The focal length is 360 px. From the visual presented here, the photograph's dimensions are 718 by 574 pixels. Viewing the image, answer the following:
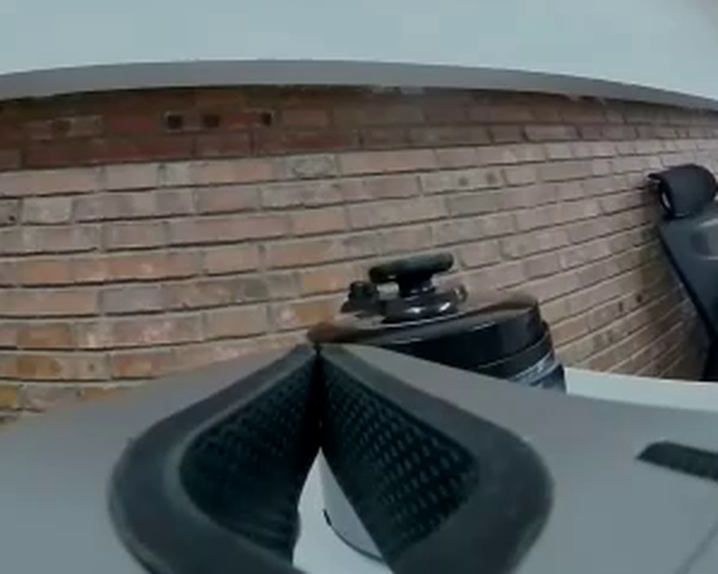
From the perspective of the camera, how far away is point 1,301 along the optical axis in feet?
1.689

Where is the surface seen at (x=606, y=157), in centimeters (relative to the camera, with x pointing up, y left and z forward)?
(35.3, -79.4, 100.4)

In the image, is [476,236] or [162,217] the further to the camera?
[476,236]

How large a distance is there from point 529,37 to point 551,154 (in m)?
0.327

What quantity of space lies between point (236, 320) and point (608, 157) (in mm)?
1164

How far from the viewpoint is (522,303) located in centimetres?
34.4

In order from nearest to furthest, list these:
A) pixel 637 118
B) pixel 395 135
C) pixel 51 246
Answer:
pixel 51 246
pixel 395 135
pixel 637 118

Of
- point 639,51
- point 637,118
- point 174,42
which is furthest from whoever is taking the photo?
point 637,118

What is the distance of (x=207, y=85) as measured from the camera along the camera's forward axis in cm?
58.5

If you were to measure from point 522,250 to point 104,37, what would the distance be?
3.307ft

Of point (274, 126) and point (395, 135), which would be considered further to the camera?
point (395, 135)

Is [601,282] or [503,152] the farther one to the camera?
[601,282]

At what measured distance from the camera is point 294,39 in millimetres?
552

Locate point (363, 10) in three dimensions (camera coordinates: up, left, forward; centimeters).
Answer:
(55.3, -2.4, 59.6)

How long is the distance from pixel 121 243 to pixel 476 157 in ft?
2.641

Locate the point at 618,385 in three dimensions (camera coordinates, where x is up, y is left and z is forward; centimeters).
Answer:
(-19.6, -44.8, 60.6)

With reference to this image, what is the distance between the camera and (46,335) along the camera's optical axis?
545mm

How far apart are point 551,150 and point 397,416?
1061mm

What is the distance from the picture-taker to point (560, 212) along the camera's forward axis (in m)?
0.917

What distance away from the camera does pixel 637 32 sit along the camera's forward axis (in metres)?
0.960

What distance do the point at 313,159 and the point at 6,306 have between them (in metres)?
0.674

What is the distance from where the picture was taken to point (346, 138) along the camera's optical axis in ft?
2.395

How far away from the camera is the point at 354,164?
2.408 feet
